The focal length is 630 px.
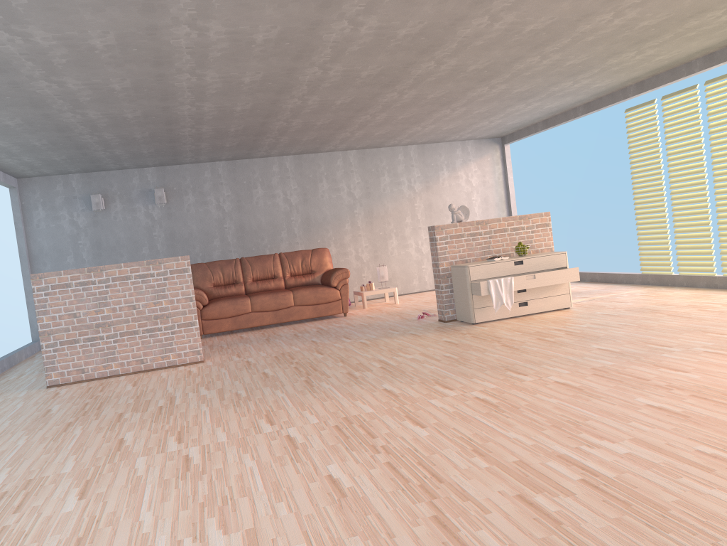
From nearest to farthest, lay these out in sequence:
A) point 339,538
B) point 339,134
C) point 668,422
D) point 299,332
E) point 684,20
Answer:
point 339,538, point 668,422, point 684,20, point 299,332, point 339,134

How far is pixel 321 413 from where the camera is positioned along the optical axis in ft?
12.4

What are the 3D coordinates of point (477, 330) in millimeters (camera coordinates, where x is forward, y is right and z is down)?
(6076, 1100, 552)

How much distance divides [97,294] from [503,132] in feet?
23.1

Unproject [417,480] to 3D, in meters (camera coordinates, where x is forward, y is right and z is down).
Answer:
(2.56, 0.22, 0.84)

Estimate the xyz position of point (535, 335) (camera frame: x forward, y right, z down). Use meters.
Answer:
(5.44, 1.49, 0.54)

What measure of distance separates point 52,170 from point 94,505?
718 cm

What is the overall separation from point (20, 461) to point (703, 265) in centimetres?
679

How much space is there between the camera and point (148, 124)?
21.7 feet

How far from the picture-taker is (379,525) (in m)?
2.20

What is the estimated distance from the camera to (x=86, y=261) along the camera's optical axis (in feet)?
30.3

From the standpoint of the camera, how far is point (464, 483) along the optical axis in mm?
2469

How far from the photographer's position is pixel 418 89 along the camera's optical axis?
6.54 m

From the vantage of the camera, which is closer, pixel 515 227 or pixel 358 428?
pixel 358 428

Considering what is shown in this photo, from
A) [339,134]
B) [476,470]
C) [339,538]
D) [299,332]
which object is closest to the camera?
[339,538]

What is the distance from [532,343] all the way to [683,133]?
3639 millimetres

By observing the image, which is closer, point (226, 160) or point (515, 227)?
point (515, 227)

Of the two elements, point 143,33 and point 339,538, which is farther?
point 143,33

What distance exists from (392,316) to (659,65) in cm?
414

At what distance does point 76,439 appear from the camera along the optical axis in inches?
152

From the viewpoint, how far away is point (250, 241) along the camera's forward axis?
32.4 ft

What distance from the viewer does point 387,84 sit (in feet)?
20.2

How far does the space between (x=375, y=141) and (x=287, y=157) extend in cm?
144
